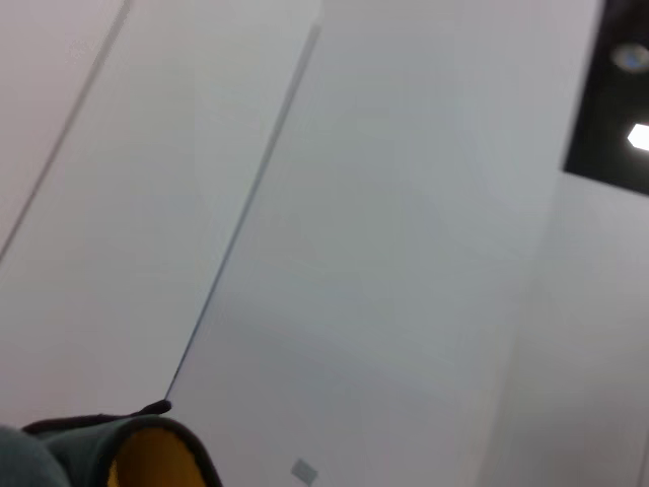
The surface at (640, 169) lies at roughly 311.6 cm from the camera.
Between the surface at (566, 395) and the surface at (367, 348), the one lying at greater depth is the surface at (566, 395).
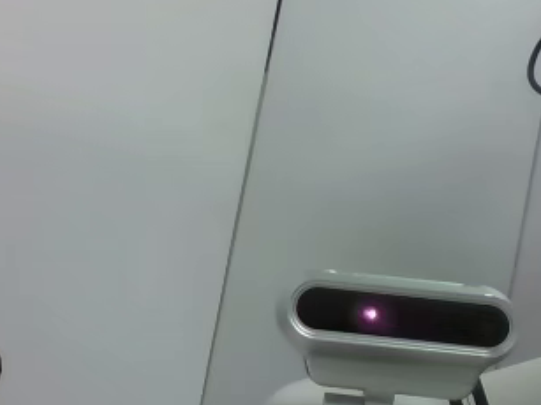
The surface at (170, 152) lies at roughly 83.0 cm from the camera.
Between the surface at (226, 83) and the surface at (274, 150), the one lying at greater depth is the surface at (274, 150).
